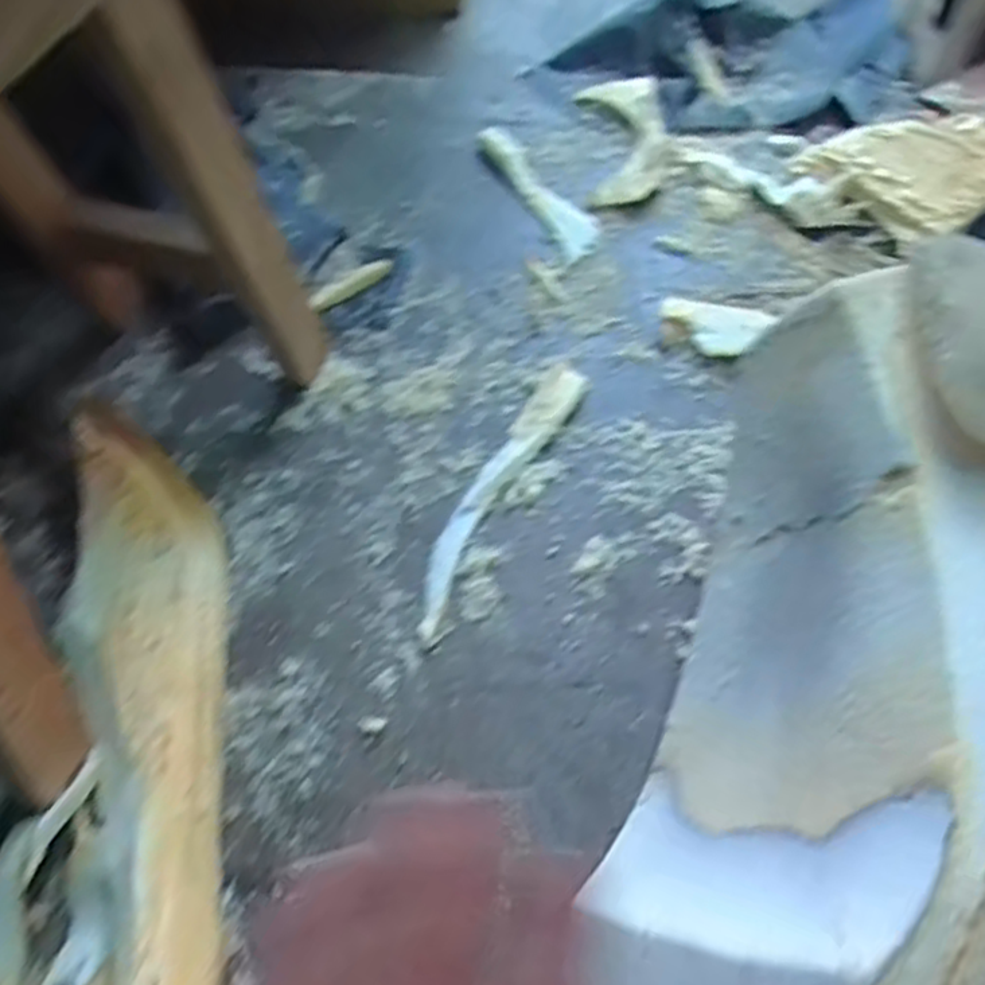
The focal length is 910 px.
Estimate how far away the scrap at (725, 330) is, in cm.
86.6
